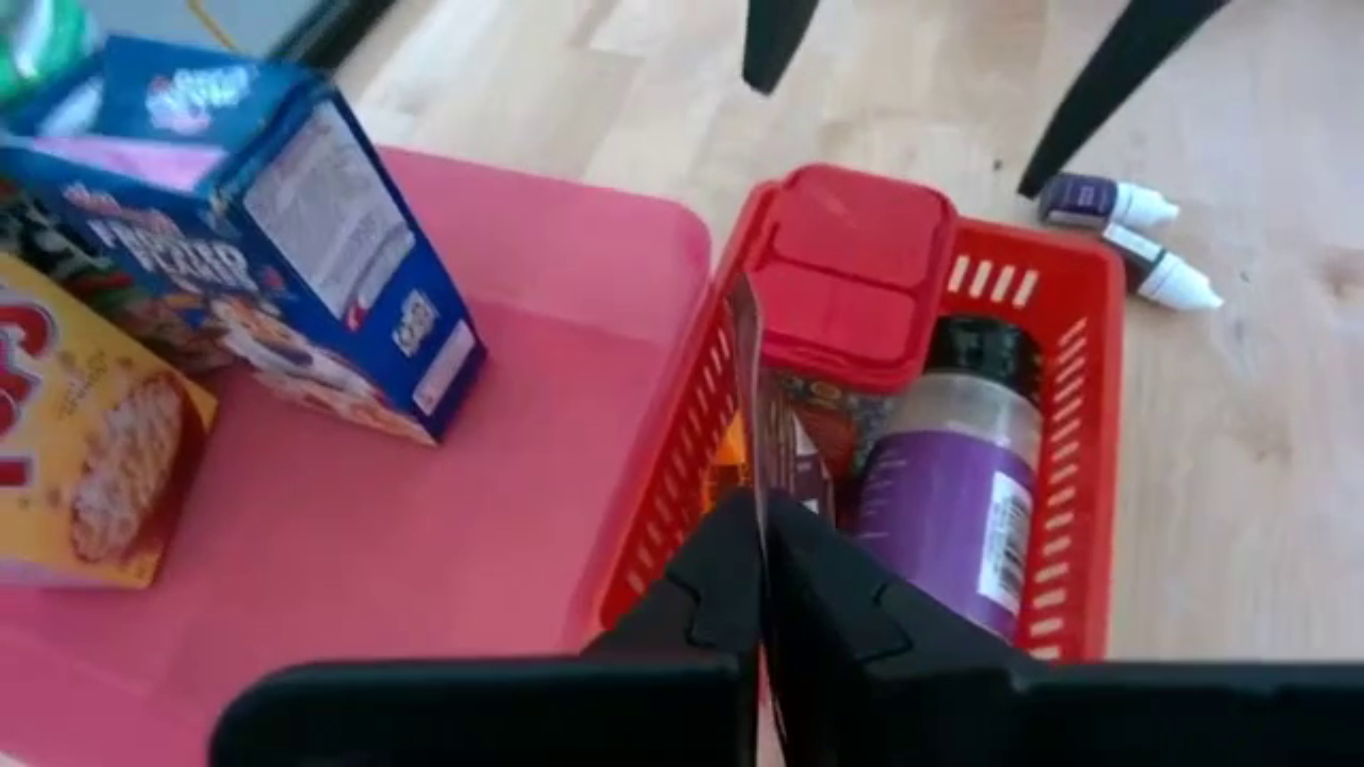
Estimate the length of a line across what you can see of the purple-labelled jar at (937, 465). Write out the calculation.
Physical size ≈ 4.3 cm
Endpoints: (875, 451), (1035, 487)
Size in the image = √((1035 − 875)² + (487 − 451)²) = 164 px
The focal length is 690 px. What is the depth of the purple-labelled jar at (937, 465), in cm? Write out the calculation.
Depth = focal length × physical size ÷ size in the image = 690 × 4.3 ÷ 164 = 18.1 cm
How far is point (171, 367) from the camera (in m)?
0.240
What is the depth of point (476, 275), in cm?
26.7
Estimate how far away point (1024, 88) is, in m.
0.320
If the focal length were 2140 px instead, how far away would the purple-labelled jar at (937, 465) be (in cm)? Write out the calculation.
Depth = focal length × physical size ÷ size in the image = 2140 × 4.3 ÷ 164 = 56.1 cm
